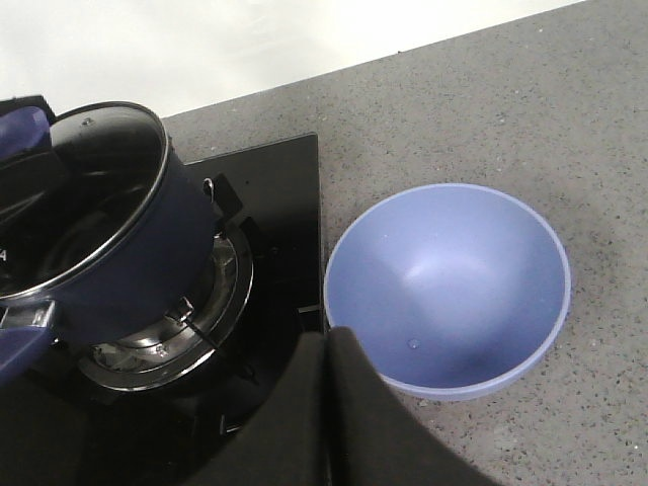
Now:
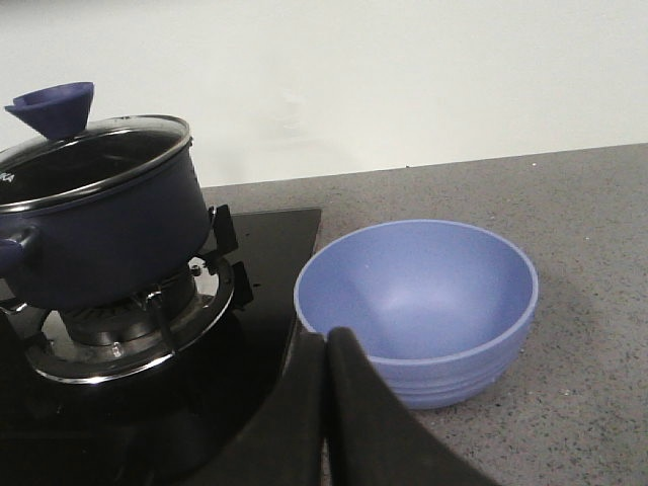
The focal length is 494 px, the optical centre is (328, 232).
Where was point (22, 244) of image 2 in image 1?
[46, 322]
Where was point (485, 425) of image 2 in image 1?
[521, 388]
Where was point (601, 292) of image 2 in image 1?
[623, 213]
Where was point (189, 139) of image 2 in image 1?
[168, 146]
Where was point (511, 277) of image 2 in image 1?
[539, 248]
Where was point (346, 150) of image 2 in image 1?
[328, 45]
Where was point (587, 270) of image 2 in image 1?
[607, 185]
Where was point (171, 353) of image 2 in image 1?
[215, 347]
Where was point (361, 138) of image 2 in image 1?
[343, 29]
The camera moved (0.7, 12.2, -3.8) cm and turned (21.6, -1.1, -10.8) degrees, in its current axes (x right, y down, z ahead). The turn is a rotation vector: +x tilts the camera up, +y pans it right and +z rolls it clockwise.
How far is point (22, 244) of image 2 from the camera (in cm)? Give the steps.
Match in image 1: (46, 322)
Lens distortion: small
Corrected for the turn = (46, 322) rotated by (-21.6, 1.1, 10.8) degrees = (-10, 470)
Parallax in y = 470 − 244 = 226 px
Pixels from centre = 470 − 232 = 238 px
Depth = (focal length × move down − pixels from centre × move ahead) / parallax = (494 × 12.2 − 238 × (-3.8)) / 226 = (6026.8 − (-904.4)) / 226 = 6931.2 / 226 = 30.7 cm
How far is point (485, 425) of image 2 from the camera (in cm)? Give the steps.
Match in image 1: (521, 388)
Lens distortion: small
Corrected for the turn = (521, 388) rotated by (-21.6, 1.1, 10.8) degrees = (520, 684)
Parallax in y = 684 − 425 = 259 px
Pixels from centre = 684 − 232 = 452 px
Depth = (focal length × move down − pixels from centre × move ahead) / parallax = (494 × 12.2 − 452 × (-3.8)) / 259 = (6026.8 − (-1717.6)) / 259 = 7744.4 / 259 = 29.9 cm
